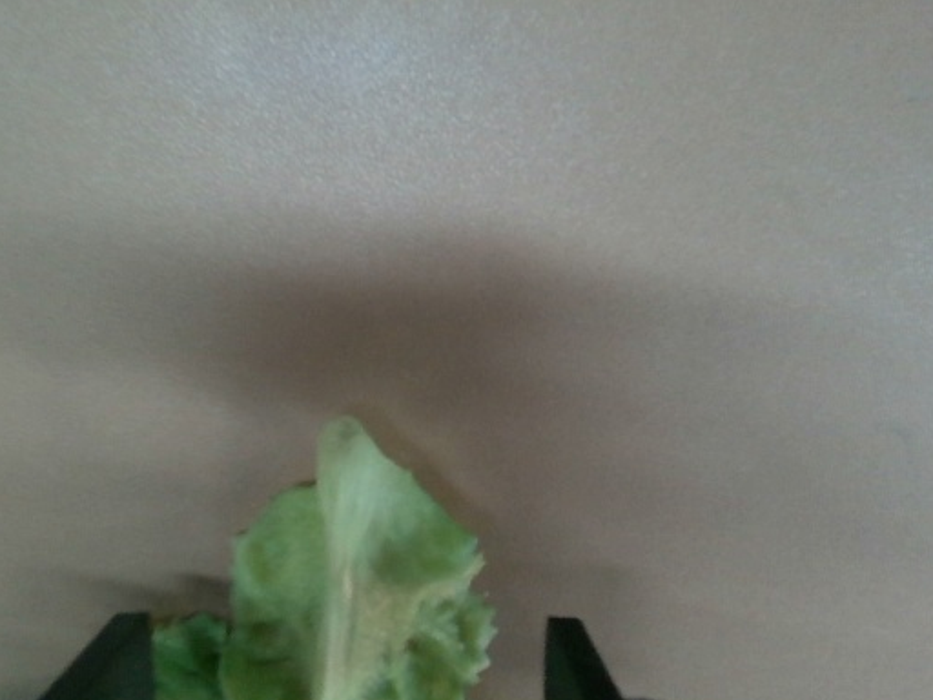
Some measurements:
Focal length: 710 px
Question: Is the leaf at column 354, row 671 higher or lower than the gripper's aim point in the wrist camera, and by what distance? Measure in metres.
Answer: 0.001 m down

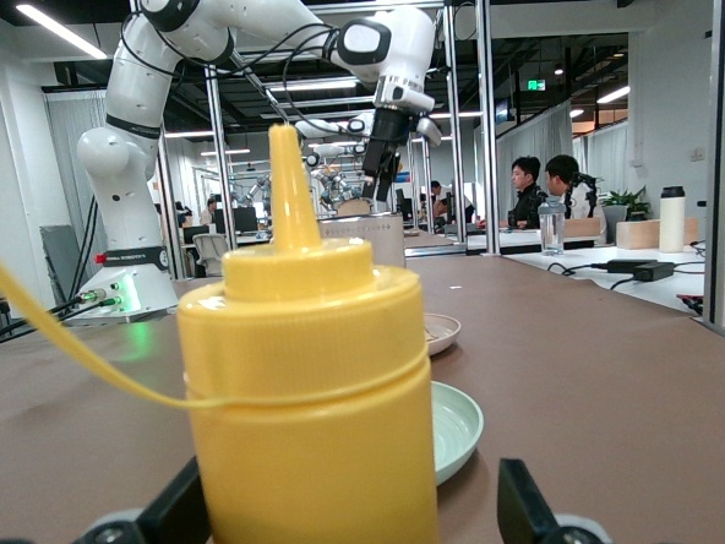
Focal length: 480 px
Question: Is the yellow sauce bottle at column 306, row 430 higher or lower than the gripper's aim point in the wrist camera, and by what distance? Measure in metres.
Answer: 0.040 m up

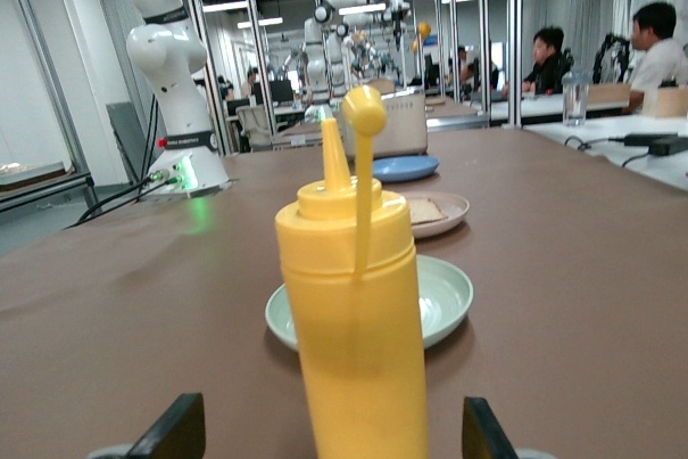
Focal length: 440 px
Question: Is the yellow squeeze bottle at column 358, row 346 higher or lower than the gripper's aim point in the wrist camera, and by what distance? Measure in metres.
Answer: 0.014 m up

